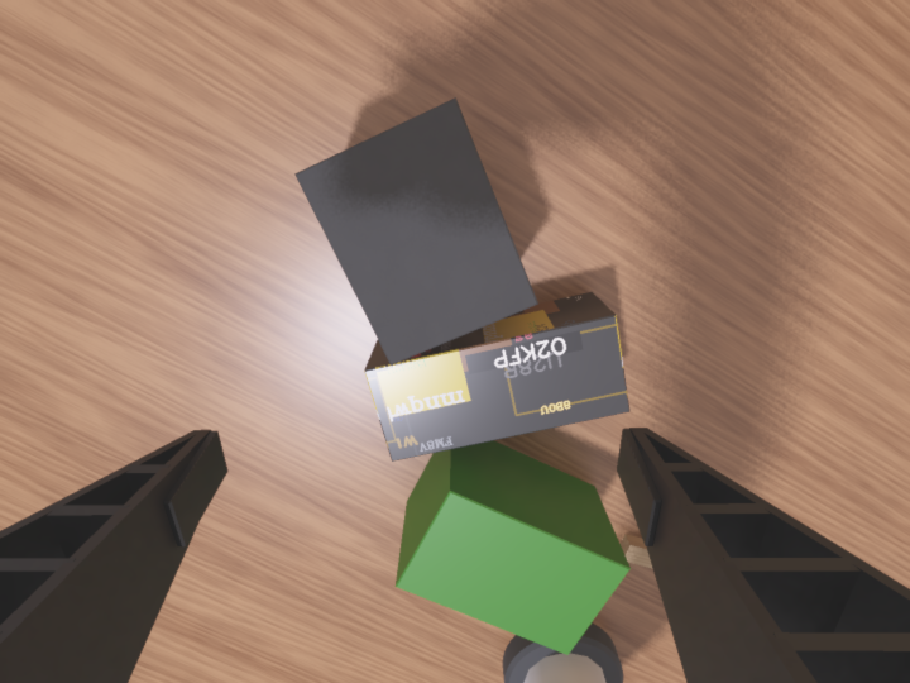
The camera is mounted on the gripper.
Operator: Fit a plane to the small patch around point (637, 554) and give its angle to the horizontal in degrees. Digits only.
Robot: 2
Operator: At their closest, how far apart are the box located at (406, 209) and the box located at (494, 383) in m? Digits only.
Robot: 0.013
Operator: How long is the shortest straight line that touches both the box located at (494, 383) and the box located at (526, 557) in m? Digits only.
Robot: 0.008
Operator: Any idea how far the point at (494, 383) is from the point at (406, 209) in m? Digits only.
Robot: 0.112
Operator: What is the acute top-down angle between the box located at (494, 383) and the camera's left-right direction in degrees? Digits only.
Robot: 13
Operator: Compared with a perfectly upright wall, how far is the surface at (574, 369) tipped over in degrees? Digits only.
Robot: 90
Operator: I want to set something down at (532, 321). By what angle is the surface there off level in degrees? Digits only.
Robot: 90
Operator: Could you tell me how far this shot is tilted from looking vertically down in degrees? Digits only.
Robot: 18
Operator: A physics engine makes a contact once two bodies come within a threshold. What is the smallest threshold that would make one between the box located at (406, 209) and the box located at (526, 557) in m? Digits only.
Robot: 0.079
